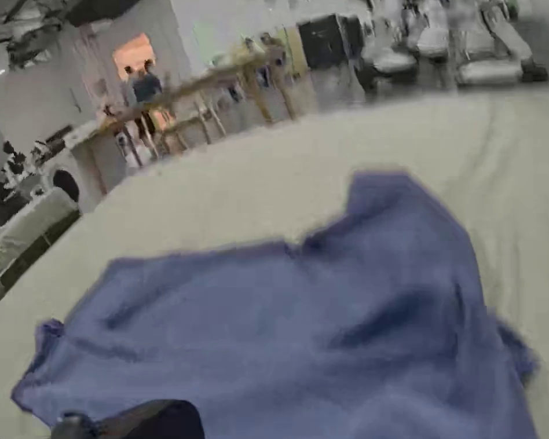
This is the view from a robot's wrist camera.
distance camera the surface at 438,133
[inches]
Approximately 25.1 inches.
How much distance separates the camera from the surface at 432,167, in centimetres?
50.4 centimetres.
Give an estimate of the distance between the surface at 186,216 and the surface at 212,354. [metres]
Best guess: 0.422 metres.
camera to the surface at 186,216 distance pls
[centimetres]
70.7 centimetres.
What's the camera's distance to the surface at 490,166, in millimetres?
Somewhere near 443 millimetres.
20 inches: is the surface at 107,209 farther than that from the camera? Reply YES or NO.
YES
